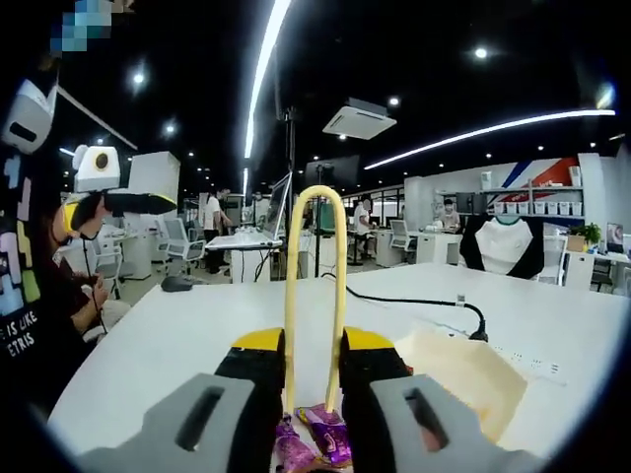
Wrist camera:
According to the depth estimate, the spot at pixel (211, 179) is seventeen feet from the camera.
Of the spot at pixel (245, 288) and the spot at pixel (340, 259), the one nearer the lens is the spot at pixel (340, 259).
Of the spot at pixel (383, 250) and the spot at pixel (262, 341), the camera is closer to the spot at pixel (262, 341).
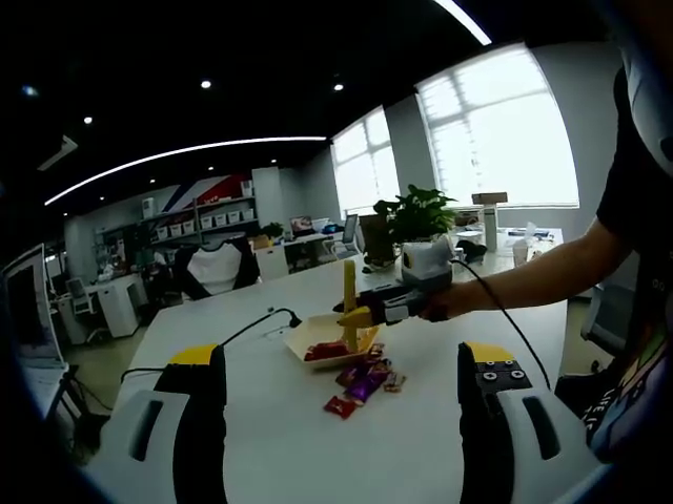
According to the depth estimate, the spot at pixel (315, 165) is fifteen feet from the camera.
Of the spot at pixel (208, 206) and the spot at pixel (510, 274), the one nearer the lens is the spot at pixel (510, 274).
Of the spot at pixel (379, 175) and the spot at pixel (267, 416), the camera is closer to the spot at pixel (267, 416).
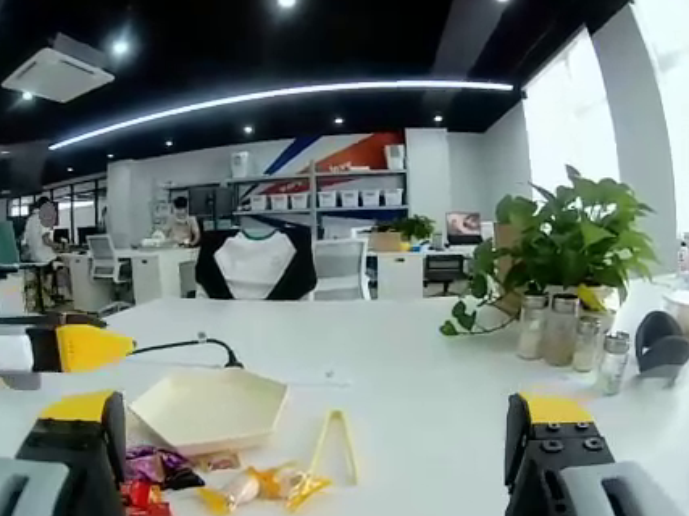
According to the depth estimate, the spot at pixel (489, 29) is eight feet from the camera.
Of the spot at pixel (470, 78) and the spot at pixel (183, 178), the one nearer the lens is the spot at pixel (470, 78).
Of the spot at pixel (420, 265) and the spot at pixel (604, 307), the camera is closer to the spot at pixel (604, 307).
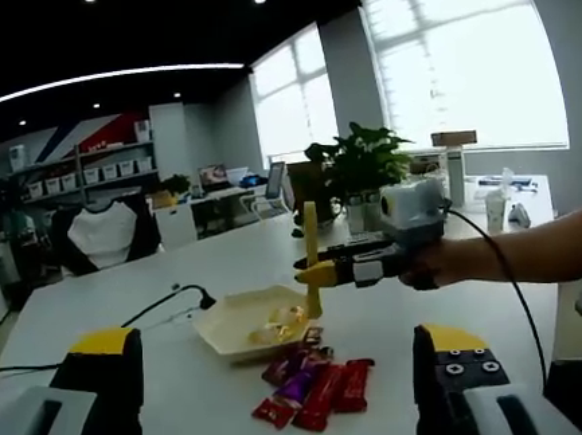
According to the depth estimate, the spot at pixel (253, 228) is four feet from the camera.
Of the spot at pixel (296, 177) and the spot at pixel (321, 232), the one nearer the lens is the spot at pixel (321, 232).
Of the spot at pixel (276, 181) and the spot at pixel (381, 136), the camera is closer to the spot at pixel (381, 136).
